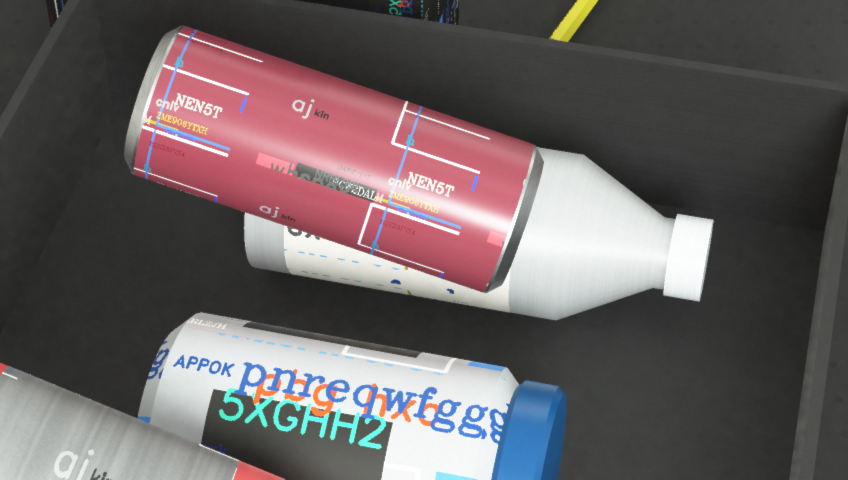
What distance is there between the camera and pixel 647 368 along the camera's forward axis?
0.73 meters

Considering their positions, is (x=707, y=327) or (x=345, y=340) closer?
(x=345, y=340)

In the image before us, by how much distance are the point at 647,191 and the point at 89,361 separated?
225mm

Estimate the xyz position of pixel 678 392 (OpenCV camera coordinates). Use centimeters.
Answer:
(9.2, 5.5, 72.4)

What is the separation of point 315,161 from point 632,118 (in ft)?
0.52

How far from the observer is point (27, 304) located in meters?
0.76

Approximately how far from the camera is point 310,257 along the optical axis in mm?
730

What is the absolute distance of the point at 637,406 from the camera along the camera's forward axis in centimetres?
72.0

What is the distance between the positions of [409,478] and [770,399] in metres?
0.17

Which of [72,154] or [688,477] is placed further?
[72,154]

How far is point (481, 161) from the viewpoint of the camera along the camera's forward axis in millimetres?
660

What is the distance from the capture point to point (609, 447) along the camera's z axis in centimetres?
70.6

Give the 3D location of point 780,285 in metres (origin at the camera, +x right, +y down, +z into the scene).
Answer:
(0.135, 0.017, 0.761)

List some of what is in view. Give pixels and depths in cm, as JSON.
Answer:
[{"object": "can", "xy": [332, 159], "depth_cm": 65.4}]

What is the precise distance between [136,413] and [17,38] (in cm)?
22.4

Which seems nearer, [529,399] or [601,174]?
[529,399]

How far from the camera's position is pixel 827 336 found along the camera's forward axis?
647 mm

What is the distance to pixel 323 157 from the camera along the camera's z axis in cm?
65.4
